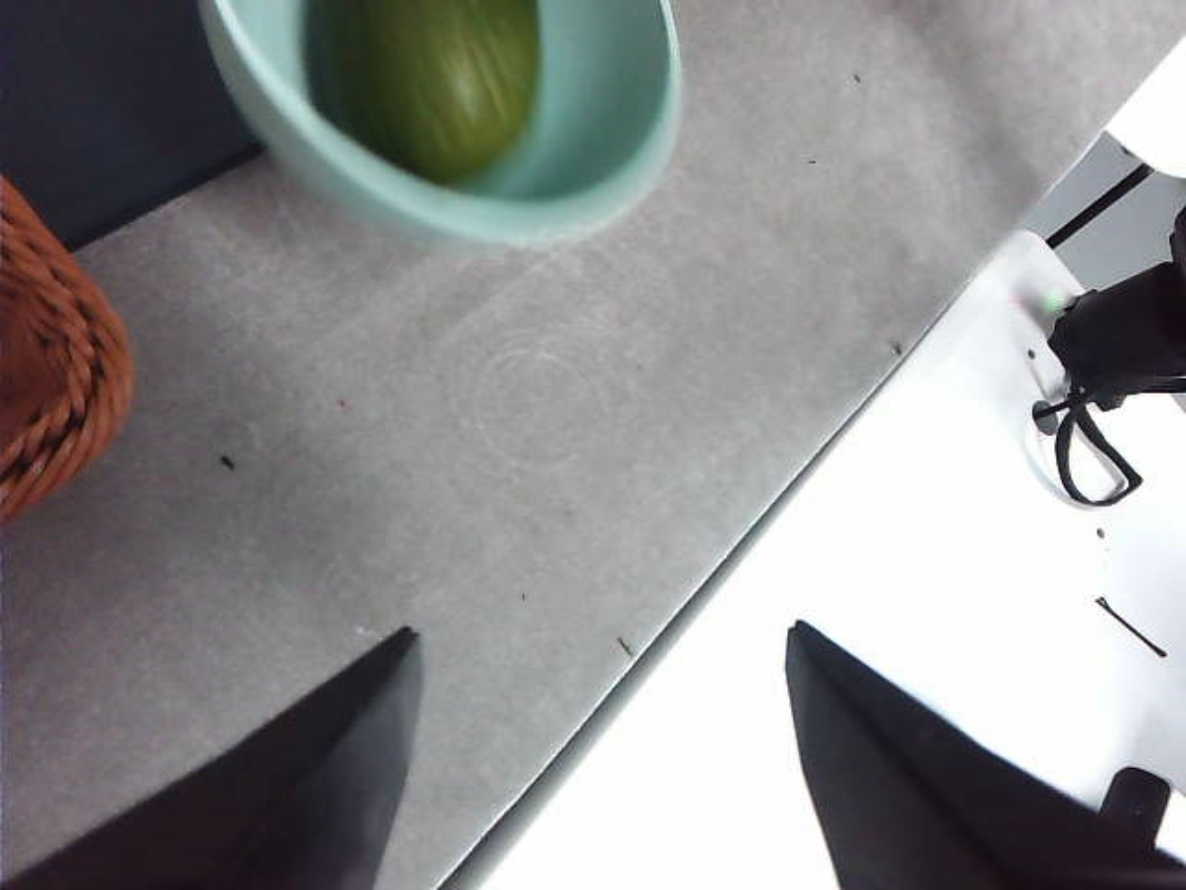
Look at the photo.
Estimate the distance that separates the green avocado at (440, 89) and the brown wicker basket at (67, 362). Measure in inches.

5.0 in.

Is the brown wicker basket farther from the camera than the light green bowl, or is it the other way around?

The light green bowl.

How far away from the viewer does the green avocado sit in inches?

10.0 in.

